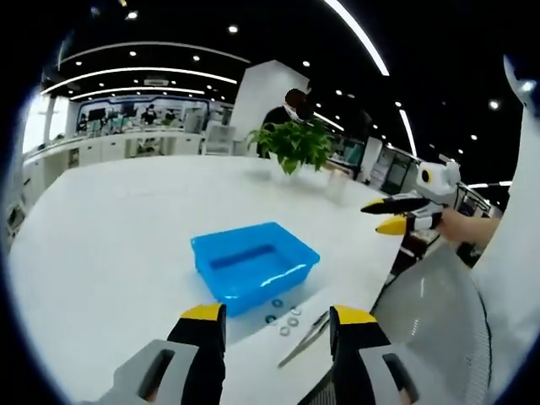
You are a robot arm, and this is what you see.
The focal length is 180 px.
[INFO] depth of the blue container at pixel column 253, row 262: 0.30 m
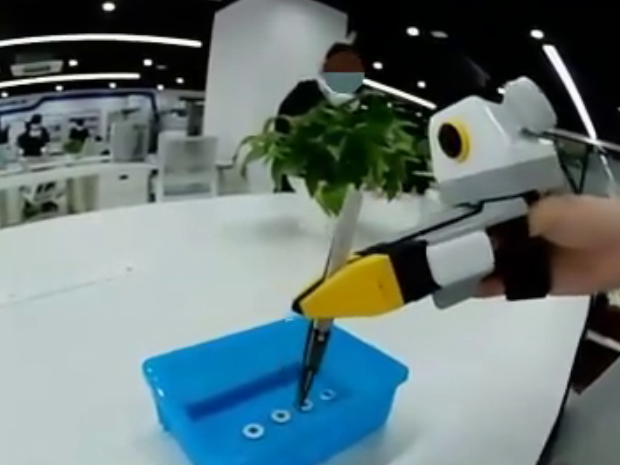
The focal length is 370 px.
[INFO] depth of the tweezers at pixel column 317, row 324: 0.18 m
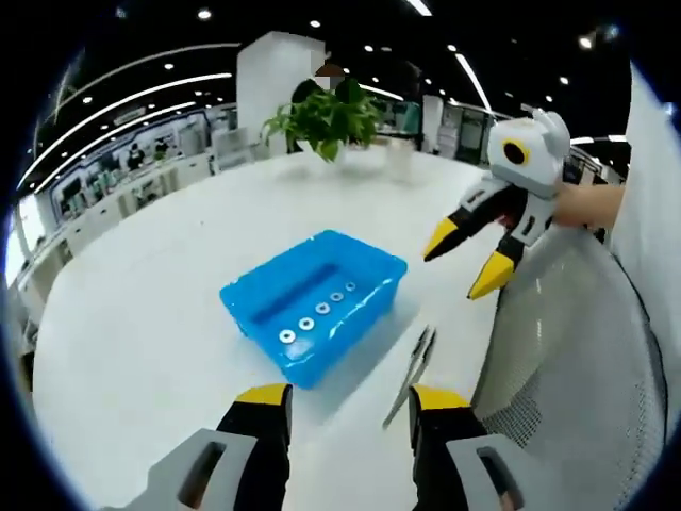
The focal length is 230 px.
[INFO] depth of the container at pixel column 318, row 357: 0.17 m
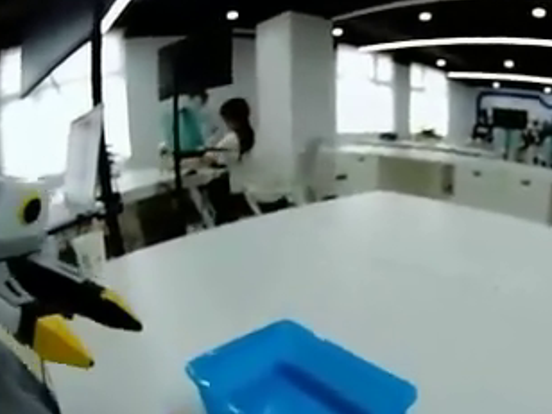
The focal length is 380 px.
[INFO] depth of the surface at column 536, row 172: 2.18 m
